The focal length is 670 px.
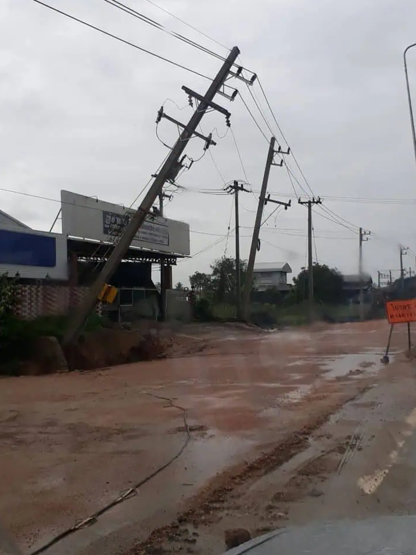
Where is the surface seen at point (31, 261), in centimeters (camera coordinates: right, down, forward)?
(-709, -63, 2690)

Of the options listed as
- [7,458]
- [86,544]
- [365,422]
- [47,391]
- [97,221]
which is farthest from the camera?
[97,221]

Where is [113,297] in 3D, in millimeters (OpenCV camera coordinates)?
(-3119, 672, 22136)

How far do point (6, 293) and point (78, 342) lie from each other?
3524 mm

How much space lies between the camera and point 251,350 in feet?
84.2

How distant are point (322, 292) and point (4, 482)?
42.1 meters

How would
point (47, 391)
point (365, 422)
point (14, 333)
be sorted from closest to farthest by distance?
point (365, 422), point (47, 391), point (14, 333)

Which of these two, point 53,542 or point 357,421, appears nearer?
point 53,542

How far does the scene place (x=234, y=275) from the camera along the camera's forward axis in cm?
6177

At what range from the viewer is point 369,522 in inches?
145

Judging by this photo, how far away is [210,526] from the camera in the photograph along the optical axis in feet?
18.2

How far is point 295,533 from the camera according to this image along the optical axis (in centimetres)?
346

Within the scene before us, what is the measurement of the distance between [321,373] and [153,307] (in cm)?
2226

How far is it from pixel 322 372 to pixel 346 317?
3513cm

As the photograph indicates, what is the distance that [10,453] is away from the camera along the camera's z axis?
8.42 m

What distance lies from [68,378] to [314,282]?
3440 centimetres

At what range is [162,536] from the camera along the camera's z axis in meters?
5.35

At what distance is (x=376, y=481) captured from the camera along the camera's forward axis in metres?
6.78

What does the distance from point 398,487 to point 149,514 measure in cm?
243

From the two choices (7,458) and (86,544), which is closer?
(86,544)

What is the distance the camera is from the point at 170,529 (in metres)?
5.53

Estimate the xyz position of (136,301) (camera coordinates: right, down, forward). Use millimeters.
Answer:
(-4042, 1375, 37759)

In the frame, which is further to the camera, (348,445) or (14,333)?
(14,333)
